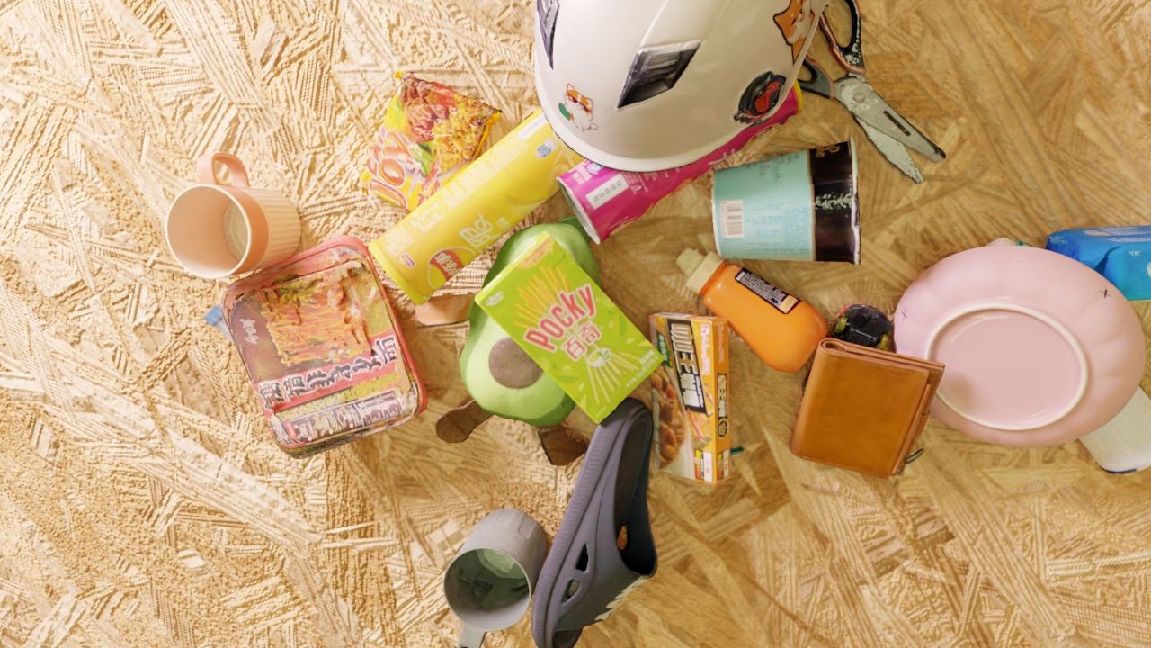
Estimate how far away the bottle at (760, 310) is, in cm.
75.6
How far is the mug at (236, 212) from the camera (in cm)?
78.3
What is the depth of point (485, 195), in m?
0.706
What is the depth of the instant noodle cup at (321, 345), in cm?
80.5
